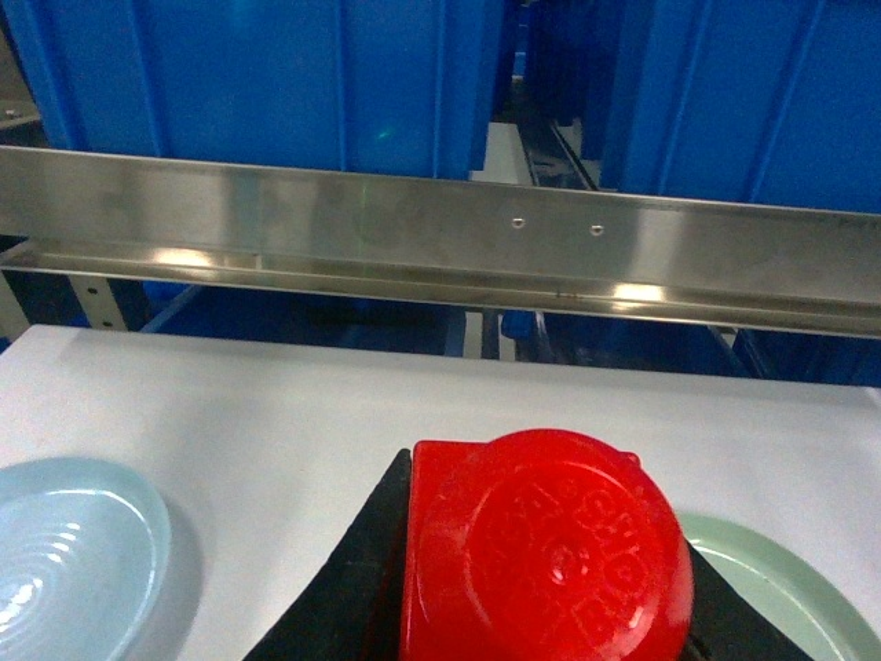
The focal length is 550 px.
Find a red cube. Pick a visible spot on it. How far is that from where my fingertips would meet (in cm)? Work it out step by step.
Where the fingertips would meet: pixel (499, 465), depth ~ 10.1 cm
Red cube: pixel (544, 558), depth ~ 6.2 cm
Ahead = object depth - fingertip depth = 6.2 - 10.1 = -3.9 cm
Right of the fingertips ~ 0.2 cm
Down from the fingertips ~ 0.2 cm
Total distance = sqrt(ahead**2 + right**2 + down**2) = sqrt((-3.9)**2 + 0.2**2 + 0.2**2) = 3.9 cm
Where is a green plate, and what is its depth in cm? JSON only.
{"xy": [783, 594], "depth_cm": 34.8}
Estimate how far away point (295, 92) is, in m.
0.368
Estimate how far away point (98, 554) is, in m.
0.339
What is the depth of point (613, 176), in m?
0.407
